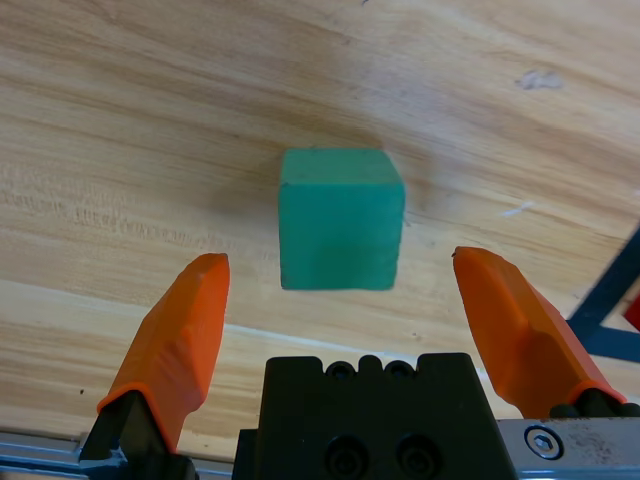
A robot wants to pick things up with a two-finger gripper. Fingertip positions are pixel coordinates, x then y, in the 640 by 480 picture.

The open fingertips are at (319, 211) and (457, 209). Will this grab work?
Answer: No

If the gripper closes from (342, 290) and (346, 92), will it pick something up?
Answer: Yes

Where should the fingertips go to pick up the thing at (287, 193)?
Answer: [[254, 204], [414, 203]]

